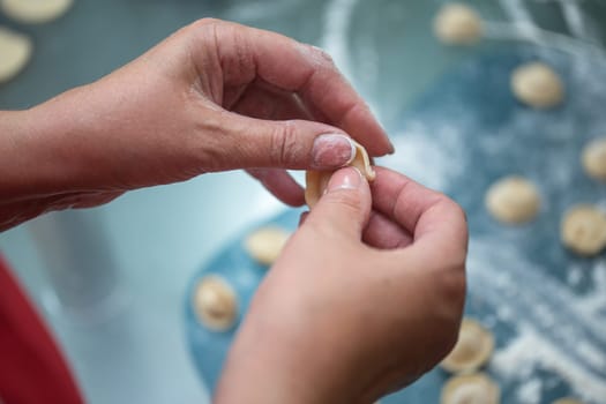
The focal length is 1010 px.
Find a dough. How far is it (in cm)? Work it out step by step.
Location: (324, 176)
Endpoints: (305, 192), (368, 157)
Size in pixels = sqrt((368 - 305)^2 + (192 - 157)^2) = 72 px
Physical size: about 2.9 cm
Depth = focal length * physical size / size in pixels = 1010 * 2.9 / 72 = 40.7 cm
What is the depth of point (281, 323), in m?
0.310
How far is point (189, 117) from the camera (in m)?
0.370
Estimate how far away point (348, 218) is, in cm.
34.4
